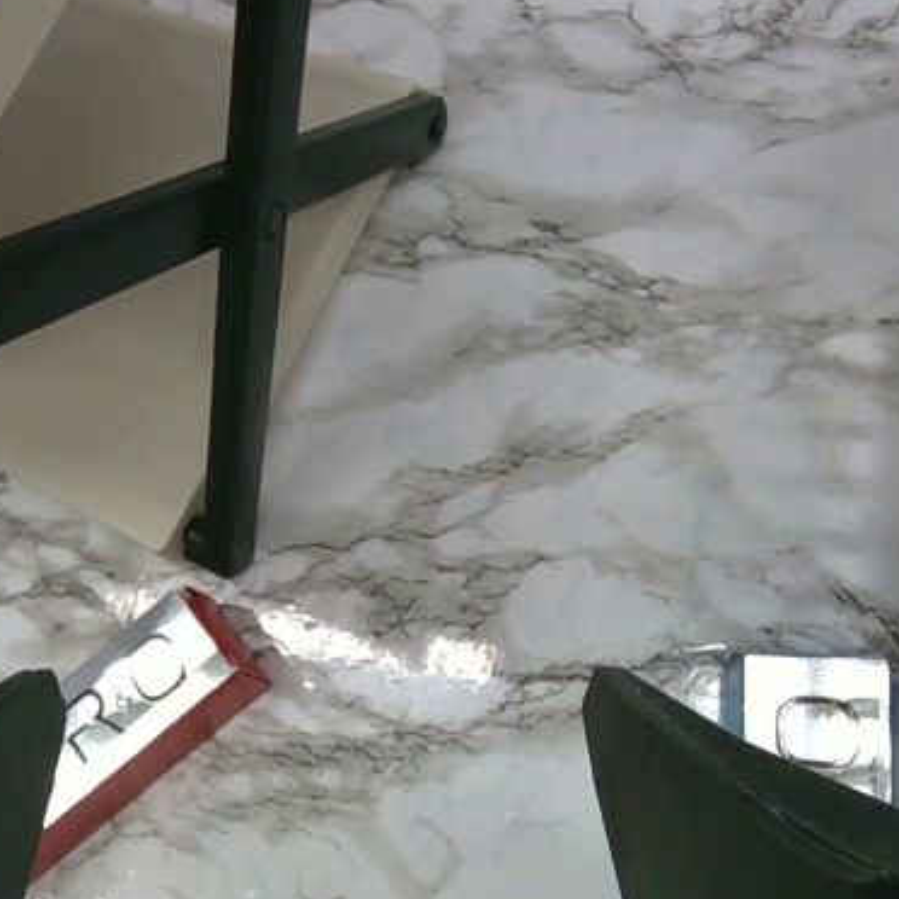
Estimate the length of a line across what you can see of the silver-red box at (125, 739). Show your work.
Real size ~ 5.9 cm
Edges: (71, 674), (157, 778)
Size in the image = sqrt((157 - 71)**2 + (778 - 674)**2) = 135 px
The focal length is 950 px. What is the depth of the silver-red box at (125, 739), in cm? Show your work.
Distance = focal length * real size / size in the image = 950 * 5.9 / 135 = 41.5 cm
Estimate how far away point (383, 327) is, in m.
0.438
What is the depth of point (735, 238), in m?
0.401
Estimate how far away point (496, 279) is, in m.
0.427
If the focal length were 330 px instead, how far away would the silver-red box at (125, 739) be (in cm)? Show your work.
Distance = focal length * real size / size in the image = 330 * 5.9 / 135 = 14.4 cm
